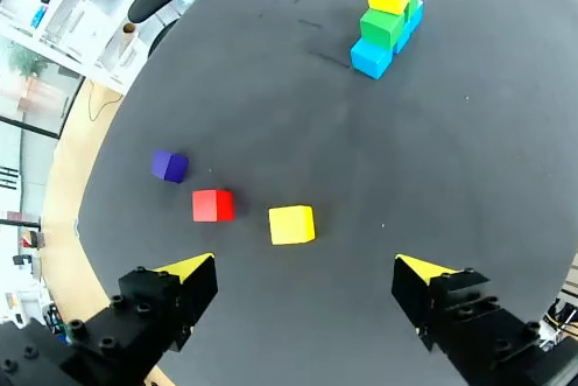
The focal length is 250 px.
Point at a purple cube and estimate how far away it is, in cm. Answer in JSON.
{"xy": [167, 165], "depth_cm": 24.2}
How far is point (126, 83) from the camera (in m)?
1.148
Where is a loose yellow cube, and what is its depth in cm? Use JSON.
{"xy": [291, 225], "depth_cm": 19.2}
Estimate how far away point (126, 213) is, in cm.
29.1
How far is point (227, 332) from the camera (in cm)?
22.1
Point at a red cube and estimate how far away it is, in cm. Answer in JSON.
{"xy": [211, 205], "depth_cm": 21.6}
